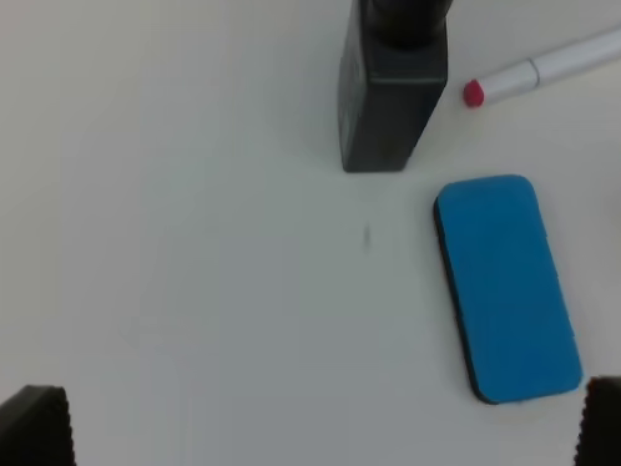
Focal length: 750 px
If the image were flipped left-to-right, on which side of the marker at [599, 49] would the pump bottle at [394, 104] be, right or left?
Right
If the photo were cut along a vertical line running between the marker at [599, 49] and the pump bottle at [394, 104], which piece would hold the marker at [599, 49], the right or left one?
Right
